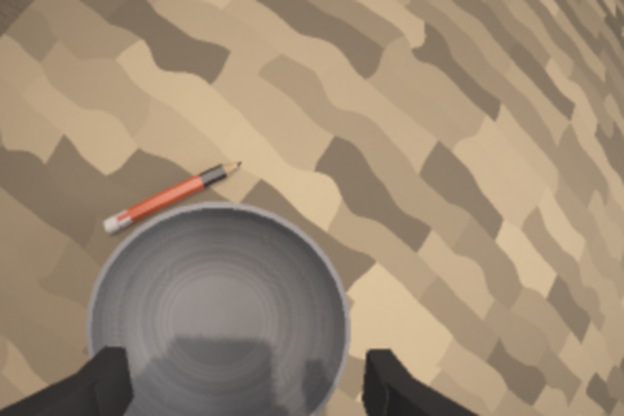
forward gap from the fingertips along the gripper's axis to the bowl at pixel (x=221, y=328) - 4.3 inches
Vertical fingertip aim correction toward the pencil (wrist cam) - Up
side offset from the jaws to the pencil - 2.1 inches left
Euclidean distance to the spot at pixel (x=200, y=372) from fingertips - 4.8 inches
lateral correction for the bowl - 0.9 inches left
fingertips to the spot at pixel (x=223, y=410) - 0.8 inches left, 3.1 inches down, 3.4 inches forward
